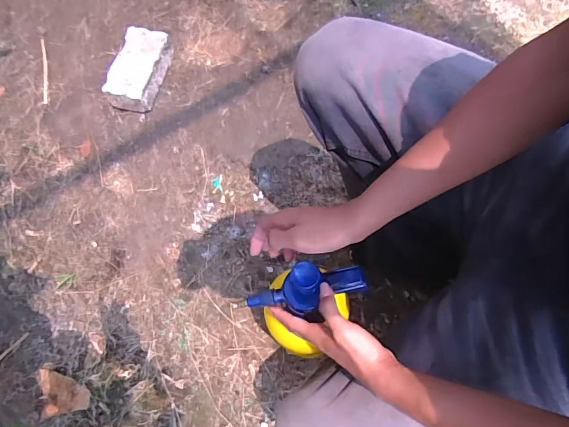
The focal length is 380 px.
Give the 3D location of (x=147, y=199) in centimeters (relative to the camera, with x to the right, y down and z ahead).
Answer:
(-31.1, -3.2, 86.7)

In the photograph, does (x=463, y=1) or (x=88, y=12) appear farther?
(x=88, y=12)

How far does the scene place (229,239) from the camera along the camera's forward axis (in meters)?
0.815

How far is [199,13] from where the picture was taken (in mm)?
1089

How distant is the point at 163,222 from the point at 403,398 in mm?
635

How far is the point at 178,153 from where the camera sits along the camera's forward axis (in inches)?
36.25

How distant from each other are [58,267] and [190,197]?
1.009ft

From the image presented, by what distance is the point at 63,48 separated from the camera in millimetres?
1077

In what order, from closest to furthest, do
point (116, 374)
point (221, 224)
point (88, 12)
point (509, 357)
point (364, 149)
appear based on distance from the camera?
1. point (509, 357)
2. point (364, 149)
3. point (116, 374)
4. point (221, 224)
5. point (88, 12)

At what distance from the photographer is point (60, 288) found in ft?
2.552

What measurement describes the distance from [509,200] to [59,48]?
3.877 ft

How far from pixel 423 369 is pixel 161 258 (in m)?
0.575

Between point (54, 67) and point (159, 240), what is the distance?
0.616 meters

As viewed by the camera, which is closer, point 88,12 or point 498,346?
point 498,346

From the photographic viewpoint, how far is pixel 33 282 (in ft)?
2.608

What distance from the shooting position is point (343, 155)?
1.524ft

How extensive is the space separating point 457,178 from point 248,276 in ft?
1.637

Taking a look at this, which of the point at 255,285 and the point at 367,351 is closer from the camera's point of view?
the point at 367,351

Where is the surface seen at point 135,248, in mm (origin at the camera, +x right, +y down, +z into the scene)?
(-318, 75, 813)

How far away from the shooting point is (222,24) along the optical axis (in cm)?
105.7

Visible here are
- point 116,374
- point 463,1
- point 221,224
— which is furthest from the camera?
point 463,1

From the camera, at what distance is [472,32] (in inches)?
36.66

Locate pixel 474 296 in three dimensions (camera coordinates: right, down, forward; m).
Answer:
(0.203, 0.089, 0.402)
